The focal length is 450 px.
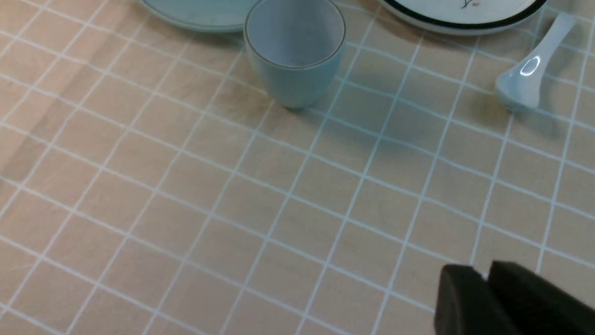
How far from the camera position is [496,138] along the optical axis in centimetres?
37.5

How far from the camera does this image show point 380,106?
1.273ft

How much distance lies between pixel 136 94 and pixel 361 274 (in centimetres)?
24.0

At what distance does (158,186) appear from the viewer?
1.178 feet

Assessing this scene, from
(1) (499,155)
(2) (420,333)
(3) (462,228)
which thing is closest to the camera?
(2) (420,333)

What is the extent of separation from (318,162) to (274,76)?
0.080 metres

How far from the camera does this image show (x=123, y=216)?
0.349m

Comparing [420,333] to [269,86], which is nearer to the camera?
[420,333]

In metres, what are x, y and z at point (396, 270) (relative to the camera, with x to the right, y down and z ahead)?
(0.073, 0.076, 0.330)

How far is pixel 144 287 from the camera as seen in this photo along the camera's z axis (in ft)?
1.072

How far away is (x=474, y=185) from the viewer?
35.7 cm

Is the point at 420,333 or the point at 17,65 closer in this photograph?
the point at 420,333

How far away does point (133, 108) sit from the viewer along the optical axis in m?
0.389

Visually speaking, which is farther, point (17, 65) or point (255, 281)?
point (17, 65)

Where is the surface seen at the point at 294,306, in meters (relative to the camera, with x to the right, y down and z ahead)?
(-0.002, 0.099, 0.320)

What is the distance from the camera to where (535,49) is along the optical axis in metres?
0.396

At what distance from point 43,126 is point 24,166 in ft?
0.122

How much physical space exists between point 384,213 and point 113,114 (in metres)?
0.237

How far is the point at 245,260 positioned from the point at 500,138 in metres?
0.231

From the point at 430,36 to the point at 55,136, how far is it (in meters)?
0.336

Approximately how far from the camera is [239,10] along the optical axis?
415 mm

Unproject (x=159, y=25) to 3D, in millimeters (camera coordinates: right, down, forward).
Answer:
(-126, -129, 425)

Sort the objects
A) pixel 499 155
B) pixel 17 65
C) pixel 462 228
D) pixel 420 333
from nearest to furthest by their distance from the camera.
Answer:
pixel 420 333 → pixel 462 228 → pixel 499 155 → pixel 17 65
